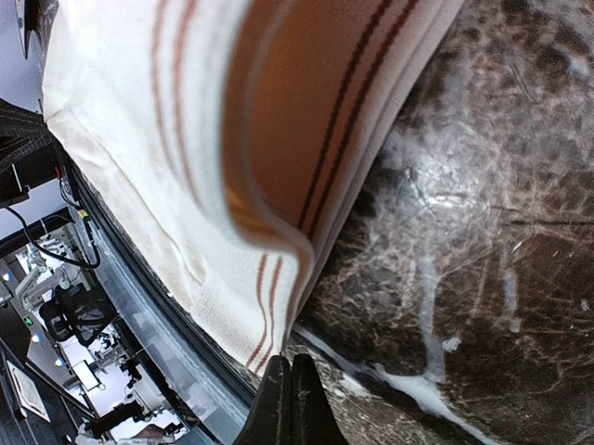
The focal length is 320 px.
need distance the underwear near x=187, y=139 to the spot at x=202, y=136
In centimetres, please. Just the number.
=> 0.8
Pick the farther one: the spot at x=166, y=276 or the spot at x=498, y=270.
=> spot at x=166, y=276
Say the depth of the underwear near x=187, y=139. In centimetres, please. Just the number.
=> 7.6
What depth does the camera see the spot at x=202, y=136 at? In centimetres, please. Just the number.
=> 7.1
The spot at x=421, y=119 and the spot at x=276, y=294: which is further from the camera?
=> spot at x=276, y=294
